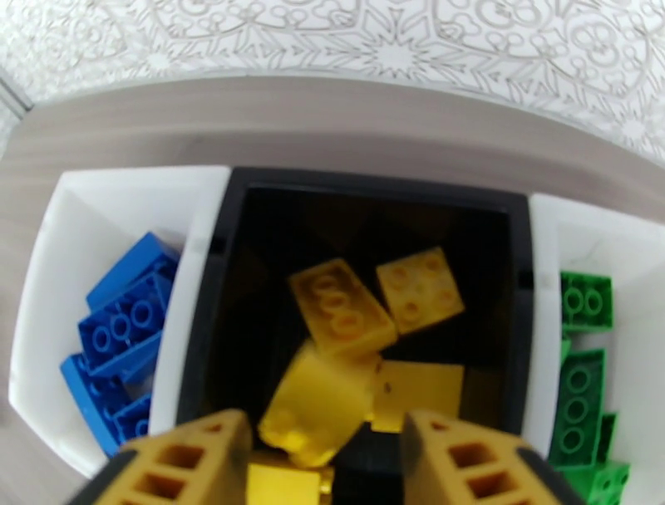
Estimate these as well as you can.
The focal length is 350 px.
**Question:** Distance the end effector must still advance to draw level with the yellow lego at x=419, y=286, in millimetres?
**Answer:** Approximately 67 millimetres

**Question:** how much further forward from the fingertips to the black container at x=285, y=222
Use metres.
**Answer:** Approximately 0.083 metres

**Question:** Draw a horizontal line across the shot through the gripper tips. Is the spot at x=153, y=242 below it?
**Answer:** No

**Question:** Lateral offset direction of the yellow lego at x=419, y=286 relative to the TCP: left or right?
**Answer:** Right

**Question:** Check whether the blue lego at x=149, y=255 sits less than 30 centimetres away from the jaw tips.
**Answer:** Yes

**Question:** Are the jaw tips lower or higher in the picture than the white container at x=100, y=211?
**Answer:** Lower

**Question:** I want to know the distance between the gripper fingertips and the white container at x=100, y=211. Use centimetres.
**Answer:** Approximately 18.6 centimetres

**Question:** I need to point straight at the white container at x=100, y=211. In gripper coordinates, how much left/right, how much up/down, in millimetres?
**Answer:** 144 millimetres to the left; 27 millimetres up

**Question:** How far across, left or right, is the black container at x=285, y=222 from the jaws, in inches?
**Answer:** 0.8 inches to the left

